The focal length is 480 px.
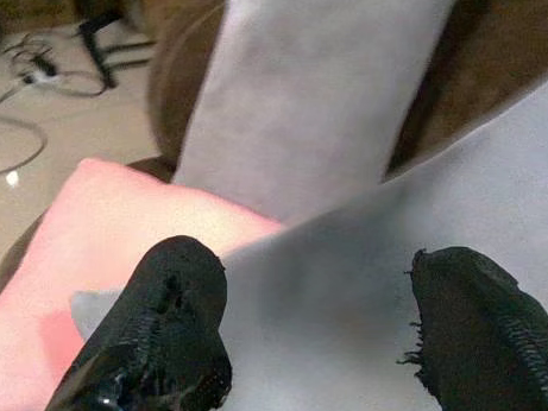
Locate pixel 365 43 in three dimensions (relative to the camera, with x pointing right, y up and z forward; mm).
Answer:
(90, 161, 487)

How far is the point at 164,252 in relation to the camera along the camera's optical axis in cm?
8.8

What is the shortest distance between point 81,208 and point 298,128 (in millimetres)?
227

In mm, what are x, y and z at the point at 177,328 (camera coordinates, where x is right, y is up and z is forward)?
(-14, -18, 72)

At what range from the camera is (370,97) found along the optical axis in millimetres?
499

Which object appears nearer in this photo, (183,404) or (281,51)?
(183,404)

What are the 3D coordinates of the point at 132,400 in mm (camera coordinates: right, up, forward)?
(-18, -24, 60)

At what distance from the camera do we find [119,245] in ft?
1.423

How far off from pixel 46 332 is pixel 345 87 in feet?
1.151

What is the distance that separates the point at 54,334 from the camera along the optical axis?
1.239 ft

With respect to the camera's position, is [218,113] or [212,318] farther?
[218,113]

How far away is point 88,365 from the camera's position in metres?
0.062

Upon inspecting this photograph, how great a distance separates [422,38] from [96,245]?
0.369 metres

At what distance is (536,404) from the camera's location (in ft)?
0.199

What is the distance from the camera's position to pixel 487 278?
80mm

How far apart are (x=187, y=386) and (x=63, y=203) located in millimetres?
432

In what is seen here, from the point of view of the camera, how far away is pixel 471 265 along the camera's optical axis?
0.282 feet

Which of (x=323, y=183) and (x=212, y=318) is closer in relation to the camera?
(x=212, y=318)

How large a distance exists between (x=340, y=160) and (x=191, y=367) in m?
0.456

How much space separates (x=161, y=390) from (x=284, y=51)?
0.475 metres

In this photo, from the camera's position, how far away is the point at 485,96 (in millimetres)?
510
